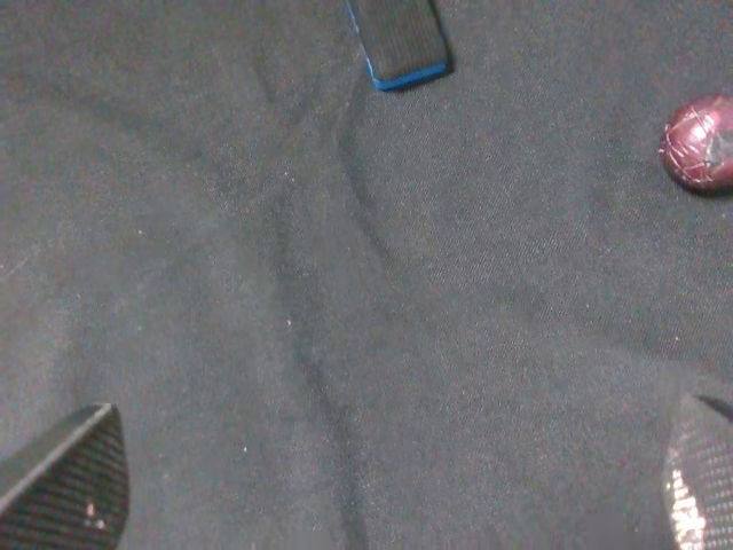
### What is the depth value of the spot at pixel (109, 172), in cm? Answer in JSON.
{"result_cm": 50.8}

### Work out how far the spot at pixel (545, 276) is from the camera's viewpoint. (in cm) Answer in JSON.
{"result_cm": 46.4}

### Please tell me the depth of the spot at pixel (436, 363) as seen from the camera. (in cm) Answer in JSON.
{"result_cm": 45.5}

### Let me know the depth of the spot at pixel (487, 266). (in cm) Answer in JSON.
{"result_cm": 46.8}

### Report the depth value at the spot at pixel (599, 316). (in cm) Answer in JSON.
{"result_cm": 45.4}

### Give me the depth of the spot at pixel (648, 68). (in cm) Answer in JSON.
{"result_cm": 49.4}

